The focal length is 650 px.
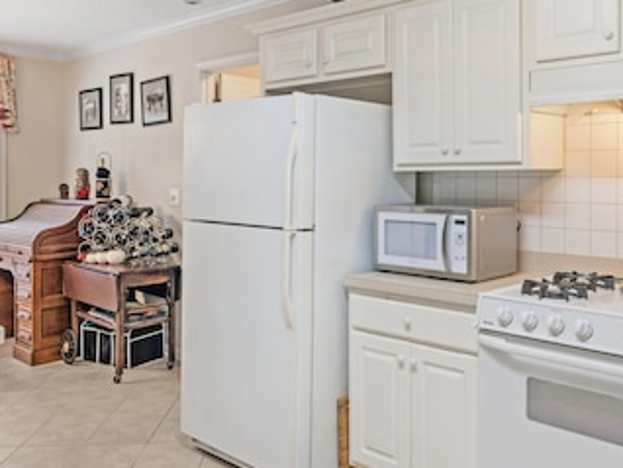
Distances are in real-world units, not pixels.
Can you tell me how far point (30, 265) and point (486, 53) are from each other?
3.58m

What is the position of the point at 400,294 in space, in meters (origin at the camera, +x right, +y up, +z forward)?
(0.35, -0.23, 2.54)

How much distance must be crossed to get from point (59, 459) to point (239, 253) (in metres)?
1.34

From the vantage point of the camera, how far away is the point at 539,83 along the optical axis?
2329mm

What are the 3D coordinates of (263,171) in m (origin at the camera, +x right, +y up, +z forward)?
(-0.19, 0.27, 2.67)

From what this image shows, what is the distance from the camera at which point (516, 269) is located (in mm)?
2735

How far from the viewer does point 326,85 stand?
328 cm

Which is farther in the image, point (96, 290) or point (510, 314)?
point (96, 290)

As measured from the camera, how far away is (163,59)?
15.9ft

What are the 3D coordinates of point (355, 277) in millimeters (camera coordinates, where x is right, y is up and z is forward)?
(188, -172, 2703)

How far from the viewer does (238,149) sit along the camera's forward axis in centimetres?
279

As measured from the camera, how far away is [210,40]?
4.43m

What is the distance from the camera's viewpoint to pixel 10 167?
5.72 m

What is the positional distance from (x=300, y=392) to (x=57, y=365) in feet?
8.62

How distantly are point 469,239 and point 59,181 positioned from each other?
4.65 m

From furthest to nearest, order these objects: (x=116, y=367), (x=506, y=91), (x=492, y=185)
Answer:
(x=116, y=367) → (x=492, y=185) → (x=506, y=91)

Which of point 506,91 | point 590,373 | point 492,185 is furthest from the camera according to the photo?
point 492,185

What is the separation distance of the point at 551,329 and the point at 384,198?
111 cm

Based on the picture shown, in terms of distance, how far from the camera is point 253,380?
9.22 feet

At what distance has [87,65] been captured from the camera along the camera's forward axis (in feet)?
18.6

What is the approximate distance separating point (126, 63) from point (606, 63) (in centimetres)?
405

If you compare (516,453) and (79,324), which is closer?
(516,453)
